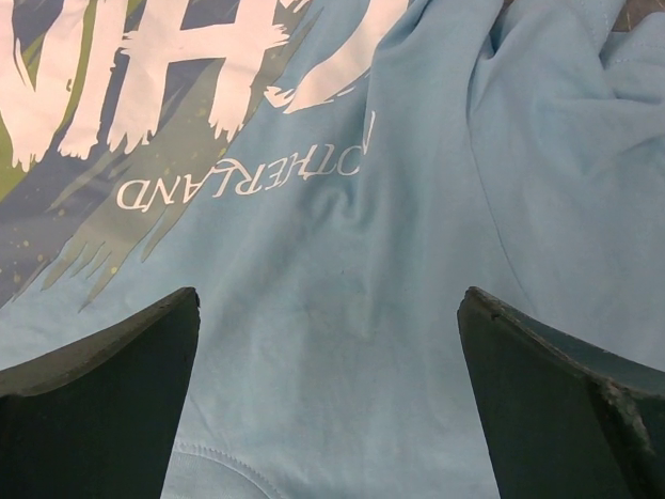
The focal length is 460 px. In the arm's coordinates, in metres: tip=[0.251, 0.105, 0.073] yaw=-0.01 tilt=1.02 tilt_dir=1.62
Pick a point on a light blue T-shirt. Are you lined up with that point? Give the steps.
Light blue T-shirt: at (330, 152)
Going straight down, the gripper lands at: (342, 298)
Gap right in the picture ≈ -0.005 m
Gap up in the picture ≈ 0.068 m
Picture right, in the arm's axes = (cos(yaw), sin(yaw)) = (cos(-0.01), sin(-0.01)) = (1.000, -0.010)
Picture up, in the arm's axes = (-sin(yaw), cos(yaw)) = (0.010, 1.000)
Move = gap right × picture right + gap up × picture up = -0.005 × (1.000, -0.010) + 0.068 × (0.010, 1.000) = (-0.004, 0.068) m
New position = tip + move = (0.251, 0.105) + (-0.004, 0.068) = (0.247, 0.173) m
Distance to move = √((-0.004)² + 0.068²) = 0.068 m
Lined up (within 0.02 m)? 0.068 ≥ 0.02, so no
